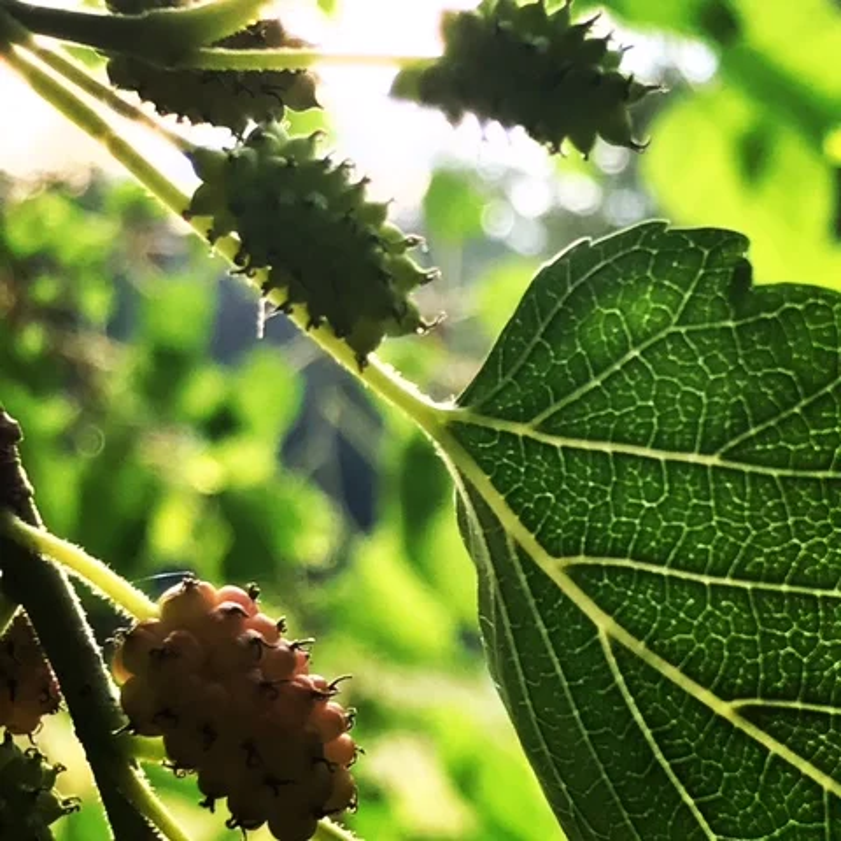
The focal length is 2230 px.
width of the unripe green mulberry located at (312, 235) in scene: 0.009 metres.
physical length of the unripe green mulberry located at (312, 235): 0.017 metres.
the unripe green mulberry located at (312, 235) range from camera: 0.127 metres.
the green plant stalk located at (98, 90) overall length: 0.013 metres.
